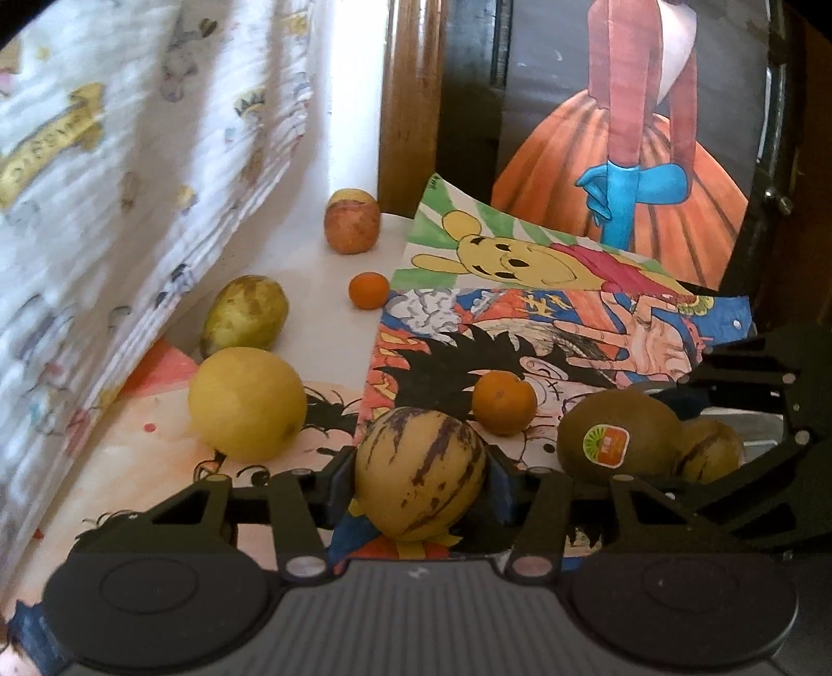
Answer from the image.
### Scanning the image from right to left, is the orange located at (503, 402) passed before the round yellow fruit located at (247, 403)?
yes

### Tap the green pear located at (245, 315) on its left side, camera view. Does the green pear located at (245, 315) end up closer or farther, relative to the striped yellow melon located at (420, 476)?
closer

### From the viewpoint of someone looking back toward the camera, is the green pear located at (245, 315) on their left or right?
right

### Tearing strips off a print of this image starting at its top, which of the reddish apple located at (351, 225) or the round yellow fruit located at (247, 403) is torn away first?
the reddish apple

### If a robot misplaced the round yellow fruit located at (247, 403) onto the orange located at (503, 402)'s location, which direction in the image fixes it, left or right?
left

